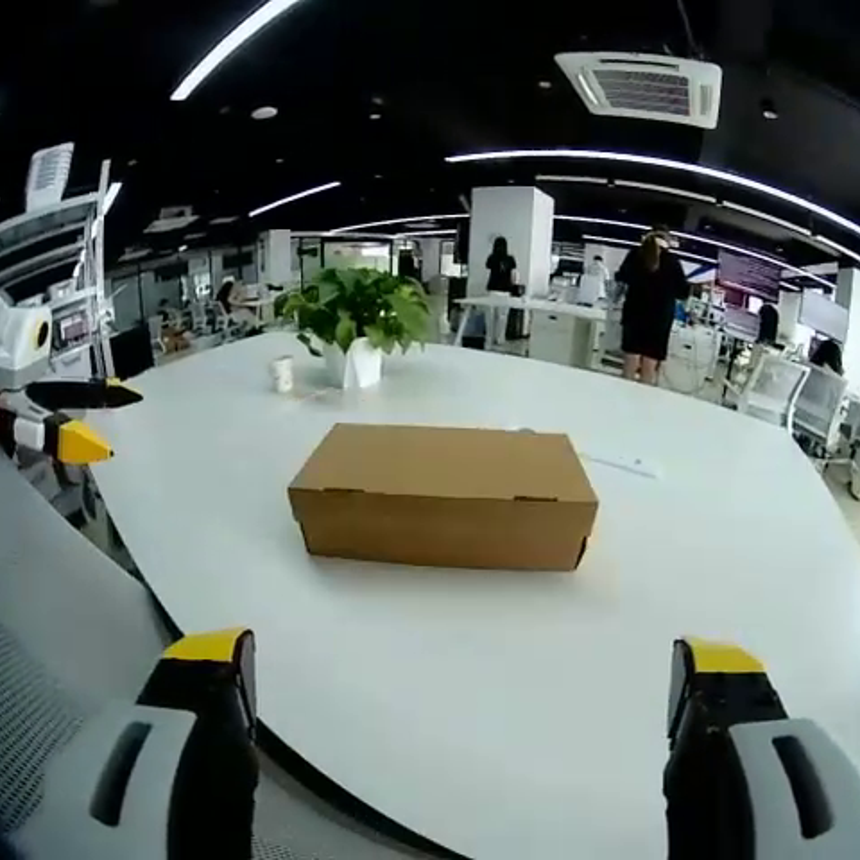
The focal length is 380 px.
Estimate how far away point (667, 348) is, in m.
2.568
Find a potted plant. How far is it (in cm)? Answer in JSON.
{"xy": [362, 312], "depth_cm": 78.0}
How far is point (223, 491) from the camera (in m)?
0.484
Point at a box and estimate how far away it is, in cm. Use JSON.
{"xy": [441, 497], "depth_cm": 33.9}
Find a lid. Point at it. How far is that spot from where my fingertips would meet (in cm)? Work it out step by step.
Where the fingertips would meet: at (493, 615), depth: about 12.8 cm
Lid: at (369, 457), depth: about 39.7 cm
Ahead = object depth - fingertip depth = 39.7 - 12.8 = 26.9 cm
Right of the fingertips: about -10.9 cm
Down from the fingertips: about -5.9 cm
Distance = sqrt(ahead^2 + right^2 + down^2) = sqrt(26.9^2 + (-10.9)^2 + (-5.9)^2) = 29.6 cm
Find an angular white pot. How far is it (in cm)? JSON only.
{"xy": [353, 368], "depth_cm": 86.2}
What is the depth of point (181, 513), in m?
0.427
